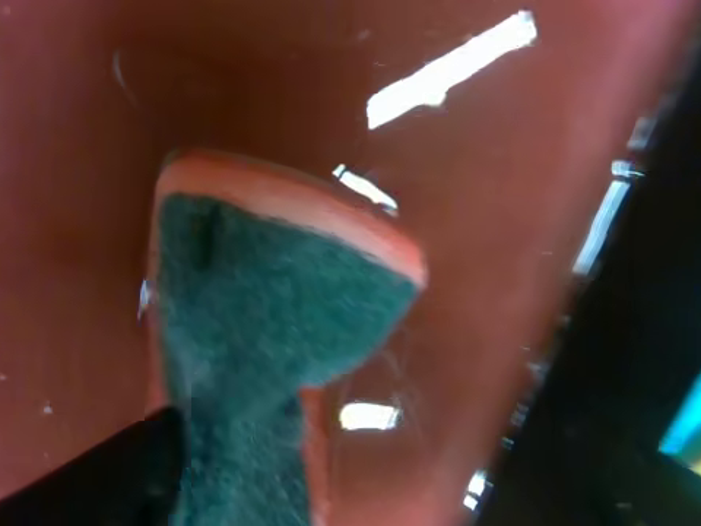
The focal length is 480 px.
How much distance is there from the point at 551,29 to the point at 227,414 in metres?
0.10

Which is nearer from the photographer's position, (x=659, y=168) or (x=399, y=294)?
(x=399, y=294)

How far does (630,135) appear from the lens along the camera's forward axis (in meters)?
0.11

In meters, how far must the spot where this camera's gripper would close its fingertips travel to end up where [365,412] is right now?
0.04

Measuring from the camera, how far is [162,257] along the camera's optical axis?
8.3 cm

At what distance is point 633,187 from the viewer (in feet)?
0.38

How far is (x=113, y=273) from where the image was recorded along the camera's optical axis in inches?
4.33

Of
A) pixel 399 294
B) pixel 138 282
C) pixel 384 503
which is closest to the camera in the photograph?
pixel 399 294

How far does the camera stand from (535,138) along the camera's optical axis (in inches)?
4.28

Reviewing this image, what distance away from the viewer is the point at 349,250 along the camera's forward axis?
8.2cm

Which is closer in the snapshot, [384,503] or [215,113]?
[215,113]

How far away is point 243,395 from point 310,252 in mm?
30

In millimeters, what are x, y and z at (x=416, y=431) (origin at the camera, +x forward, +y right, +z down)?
(133, 19, 48)

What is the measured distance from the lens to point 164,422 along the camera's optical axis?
88 millimetres

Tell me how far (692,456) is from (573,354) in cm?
6.5

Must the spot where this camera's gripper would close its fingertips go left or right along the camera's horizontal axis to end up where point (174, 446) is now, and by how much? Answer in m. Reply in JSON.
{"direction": "left", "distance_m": 0.038}

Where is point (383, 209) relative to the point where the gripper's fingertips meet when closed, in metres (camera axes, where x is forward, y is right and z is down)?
(0.016, 0.003, -0.047)

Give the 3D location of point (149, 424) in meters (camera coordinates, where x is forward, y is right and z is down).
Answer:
(0.084, -0.035, 0.028)

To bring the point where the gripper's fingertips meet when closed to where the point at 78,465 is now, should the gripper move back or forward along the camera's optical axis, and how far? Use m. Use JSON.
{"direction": "back", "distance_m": 0.026}

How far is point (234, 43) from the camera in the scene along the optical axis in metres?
0.10

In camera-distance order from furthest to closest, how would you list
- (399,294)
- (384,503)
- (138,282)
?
(384,503), (138,282), (399,294)

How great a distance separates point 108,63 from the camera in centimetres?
9.6

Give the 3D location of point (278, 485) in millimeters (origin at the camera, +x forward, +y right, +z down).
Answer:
(97, -15, 45)

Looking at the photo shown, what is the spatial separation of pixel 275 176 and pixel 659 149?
0.09 m

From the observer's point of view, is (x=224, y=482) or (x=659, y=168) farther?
(x=659, y=168)

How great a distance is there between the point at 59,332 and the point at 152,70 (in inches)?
2.50
